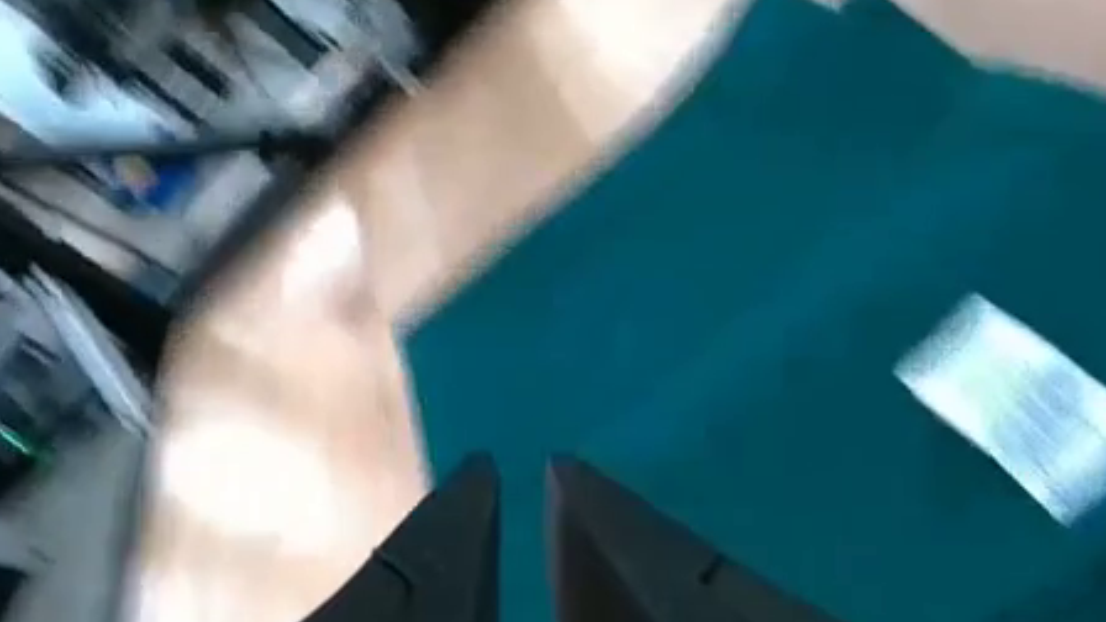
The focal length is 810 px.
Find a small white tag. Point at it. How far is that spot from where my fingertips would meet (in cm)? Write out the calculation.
Where the fingertips would meet: pixel (534, 491), depth ≈ 10.9 cm
Small white tag: pixel (1062, 433), depth ≈ 17.1 cm
Forward = object depth - fingertip depth = 17.1 - 10.9 = 6.2 cm
Right of the fingertips ≈ 12.0 cm
Down from the fingertips ≈ -0.2 cm
Total distance = sqrt(forward^2 + right^2 + down^2) = sqrt(6.2^2 + 12.0^2 + (-0.2)^2) = 13.5 cm
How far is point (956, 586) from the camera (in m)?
0.171
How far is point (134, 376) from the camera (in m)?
0.647
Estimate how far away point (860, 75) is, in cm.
26.8
